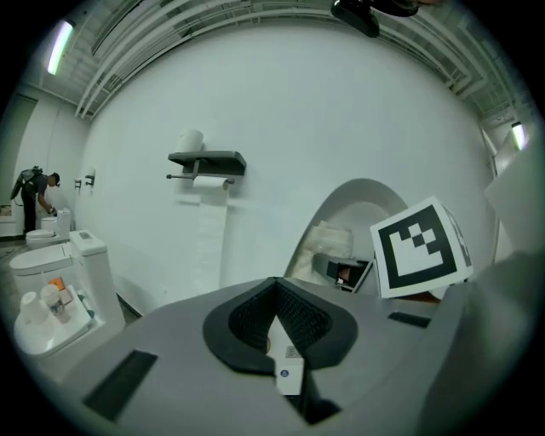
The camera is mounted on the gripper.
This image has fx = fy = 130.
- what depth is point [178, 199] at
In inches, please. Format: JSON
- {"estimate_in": 18.3}
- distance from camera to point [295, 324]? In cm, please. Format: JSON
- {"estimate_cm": 7.7}
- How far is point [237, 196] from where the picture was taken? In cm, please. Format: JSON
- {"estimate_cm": 43.5}
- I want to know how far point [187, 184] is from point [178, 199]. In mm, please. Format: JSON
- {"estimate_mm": 78}
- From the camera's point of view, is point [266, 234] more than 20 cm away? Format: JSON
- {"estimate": true}
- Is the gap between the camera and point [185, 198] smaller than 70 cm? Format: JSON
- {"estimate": true}
